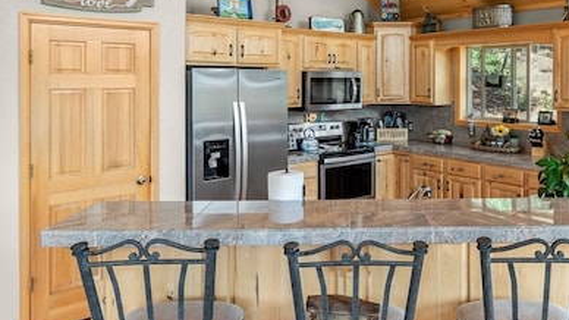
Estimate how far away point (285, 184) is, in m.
2.492
